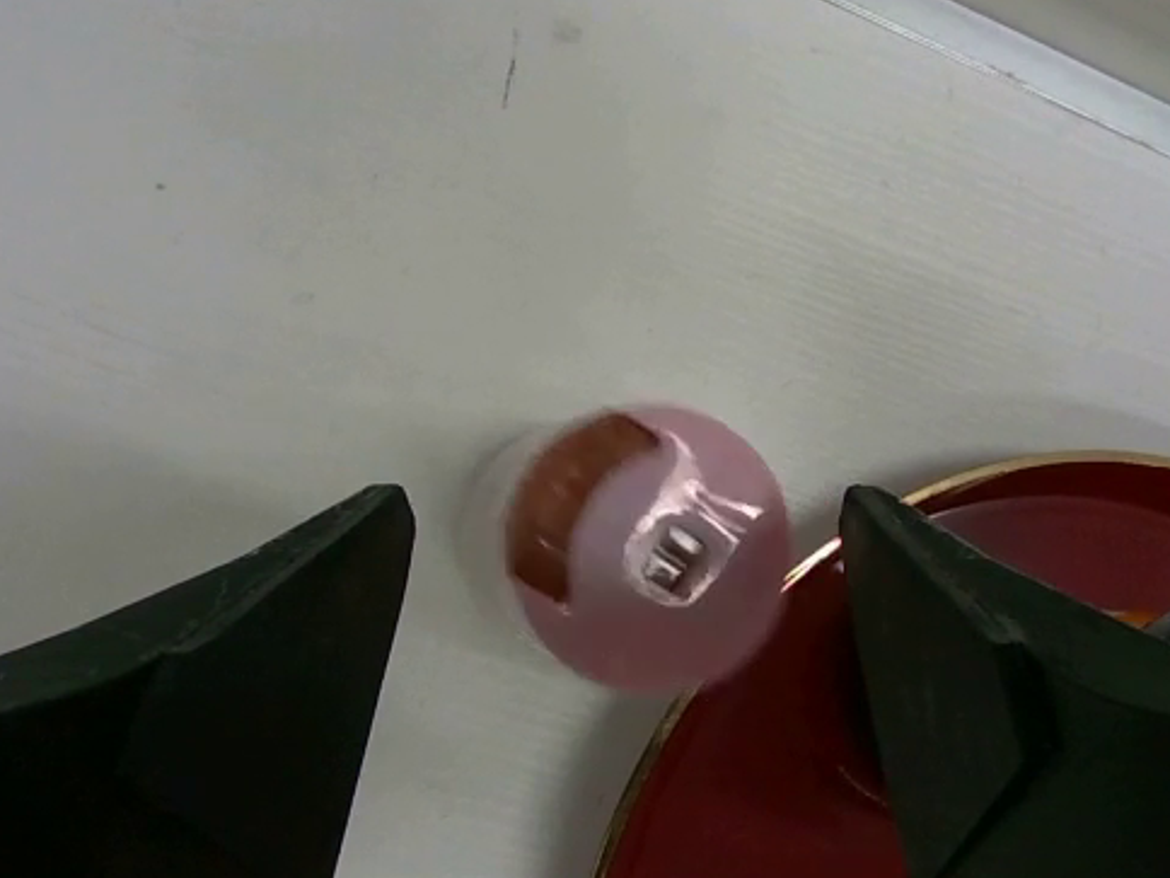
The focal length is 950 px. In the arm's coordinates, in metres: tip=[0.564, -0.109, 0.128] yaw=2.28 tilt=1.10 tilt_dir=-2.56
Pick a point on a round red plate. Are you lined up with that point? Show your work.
Round red plate: pixel (748, 859)
Spot straight below the gripper: (535, 543)
Error right in the image ≈ 0.057 m
Error up in the image ≈ -0.082 m
Image right, in the arm's axes = (cos(yaw), sin(yaw)) = (cos(2.28), sin(2.28)) = (-0.651, 0.759)
Image up, in the arm's axes = (-sin(yaw), cos(yaw)) = (-0.759, -0.651)
Move = error right · image right + error up · image up = 0.057 · (-0.651, 0.759) + (-0.082) · (-0.759, -0.651) = (0.025, 0.097) m
New position = tip + move = (0.564, -0.109) + (0.025, 0.097) = (0.589, -0.012) m
Length of the move = √(0.025² + 0.097²) = 0.100 m
Lined up (within 0.02 m)? 0.100 ≥ 0.02, so no
